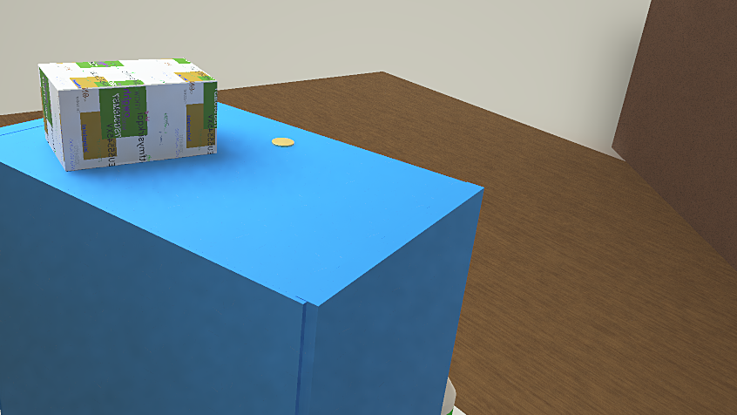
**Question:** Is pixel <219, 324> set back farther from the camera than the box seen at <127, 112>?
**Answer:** No.

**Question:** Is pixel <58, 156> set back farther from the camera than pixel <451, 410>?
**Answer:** No.

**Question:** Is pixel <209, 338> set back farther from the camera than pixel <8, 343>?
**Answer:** No.

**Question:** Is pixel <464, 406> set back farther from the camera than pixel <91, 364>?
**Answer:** Yes.

